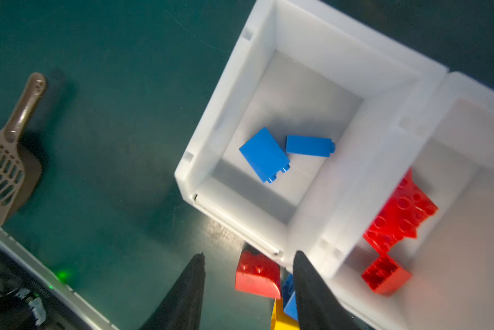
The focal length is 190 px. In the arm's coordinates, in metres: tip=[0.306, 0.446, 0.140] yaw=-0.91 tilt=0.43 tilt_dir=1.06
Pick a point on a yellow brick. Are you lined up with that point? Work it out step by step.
Yellow brick: at (285, 324)
Spot straight below the gripper: (260, 196)
Gap right in the image ≈ 0.028 m
Gap up in the image ≈ -0.119 m
Image right, in the arm's axes = (cos(yaw), sin(yaw)) = (cos(-0.91), sin(-0.91)) = (0.614, -0.790)
Image up, in the arm's axes = (-sin(yaw), cos(yaw)) = (0.790, 0.614)
Move = gap right * image right + gap up * image up = 0.028 * (0.614, -0.790) + (-0.119) * (0.790, 0.614) = (-0.077, -0.095) m
Target = tip + move = (0.306, 0.446) + (-0.077, -0.095) = (0.229, 0.351) m
Distance to move = sqrt((-0.077)^2 + (-0.095)^2) = 0.122 m
Lined up (within 0.02 m)? 0.122 >= 0.02, so no
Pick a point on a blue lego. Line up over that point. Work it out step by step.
Blue lego: at (266, 158)
Spot straight below the gripper: (260, 196)
Gap right in the image ≈ 0.008 m
Gap up in the image ≈ 0.042 m
Image right, in the arm's axes = (cos(yaw), sin(yaw)) = (cos(-0.91), sin(-0.91)) = (0.614, -0.790)
Image up, in the arm's axes = (-sin(yaw), cos(yaw)) = (0.790, 0.614)
Move = gap right * image right + gap up * image up = 0.008 * (0.614, -0.790) + 0.042 * (0.790, 0.614) = (0.038, 0.019) m
Target = tip + move = (0.306, 0.446) + (0.038, 0.019) = (0.344, 0.465) m
Distance to move = sqrt(0.038^2 + 0.019^2) = 0.042 m
Lined up before the move (within 0.02 m)? 0.042 >= 0.02, so no
